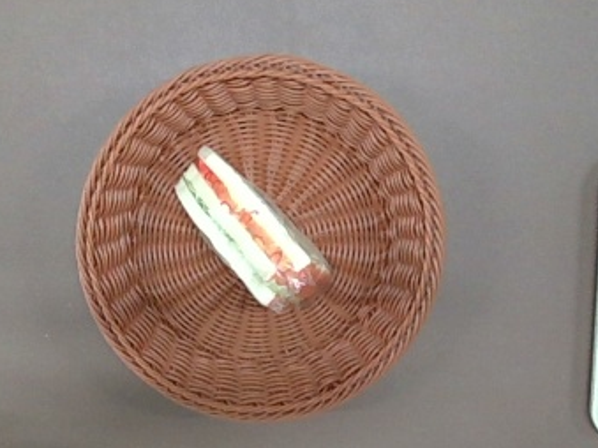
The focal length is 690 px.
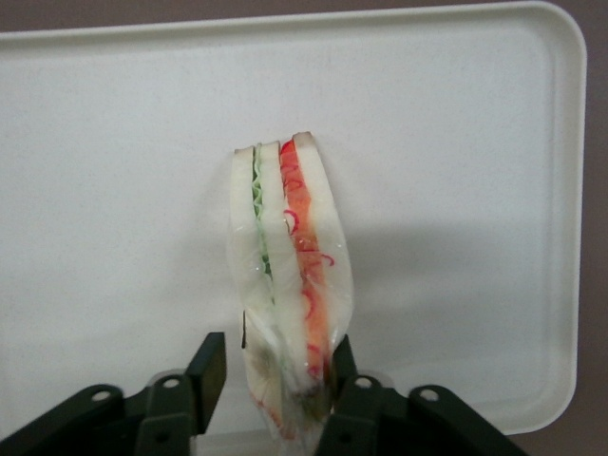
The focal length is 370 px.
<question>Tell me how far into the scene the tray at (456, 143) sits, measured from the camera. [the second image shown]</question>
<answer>8.7 inches</answer>
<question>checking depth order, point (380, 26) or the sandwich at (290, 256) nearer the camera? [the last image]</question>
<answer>The sandwich at (290, 256)</answer>
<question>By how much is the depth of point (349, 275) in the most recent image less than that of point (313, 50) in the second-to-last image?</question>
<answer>17.3 inches</answer>
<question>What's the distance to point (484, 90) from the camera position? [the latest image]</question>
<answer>8.5 inches</answer>
